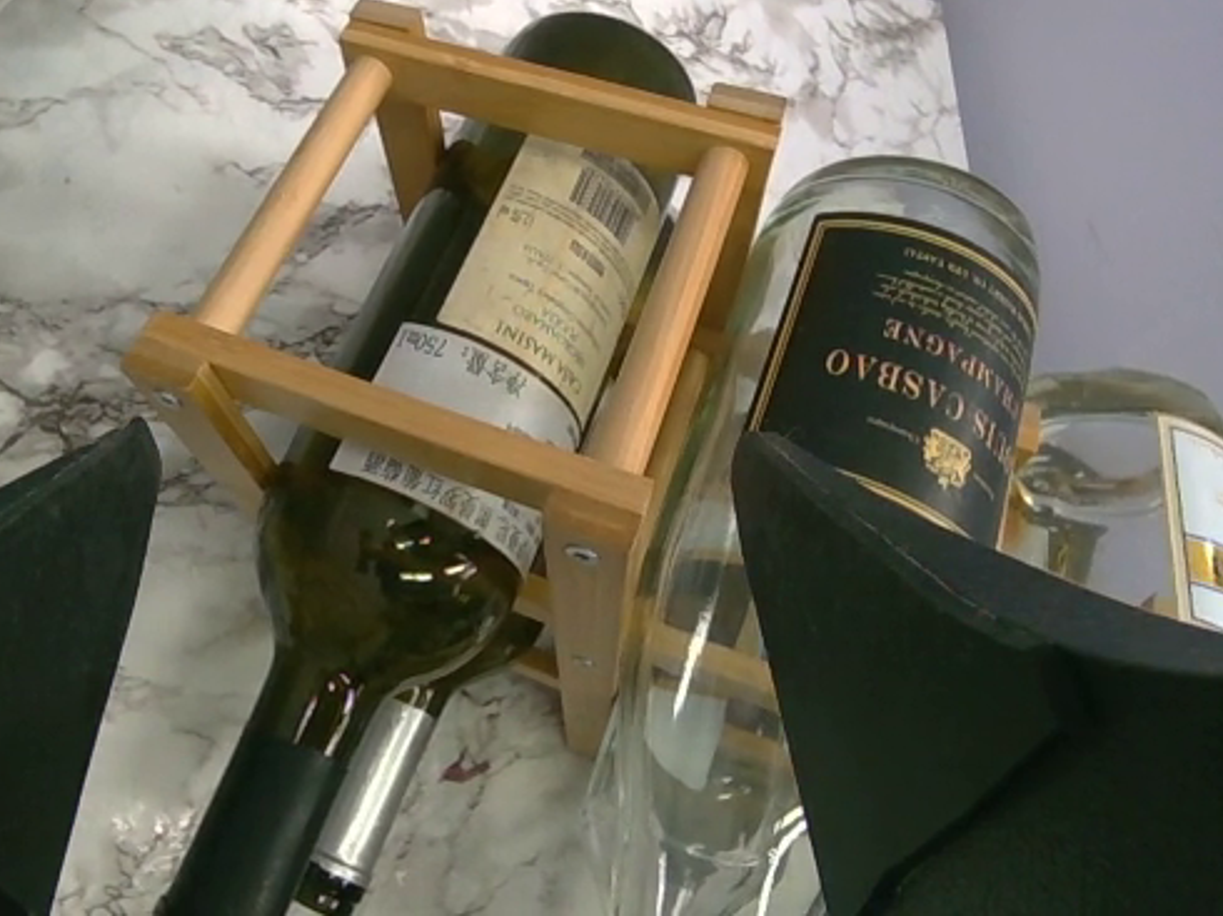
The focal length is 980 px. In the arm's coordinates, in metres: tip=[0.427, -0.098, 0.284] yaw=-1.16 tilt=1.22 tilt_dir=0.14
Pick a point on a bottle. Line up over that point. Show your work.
Bottle: at (393, 565)
Spot straight below the gripper: (29, 529)
Offset right in the picture ≈ 0.047 m
Offset up in the picture ≈ -0.015 m
Picture right, in the arm's axes = (cos(yaw), sin(yaw)) = (cos(-1.16), sin(-1.16)) = (0.399, -0.917)
Picture up, in the arm's axes = (-sin(yaw), cos(yaw)) = (0.917, 0.399)
Move = offset right × picture right + offset up × picture up = 0.047 × (0.399, -0.917) + (-0.015) × (0.917, 0.399) = (0.005, -0.049) m
Goal = tip + move = (0.427, -0.098) + (0.005, -0.049) = (0.432, -0.147) m
Distance to move = √(0.005² + (-0.049)²) = 0.049 m
Lined up to begin with (within 0.02 m)? 0.049 ≥ 0.02, so no
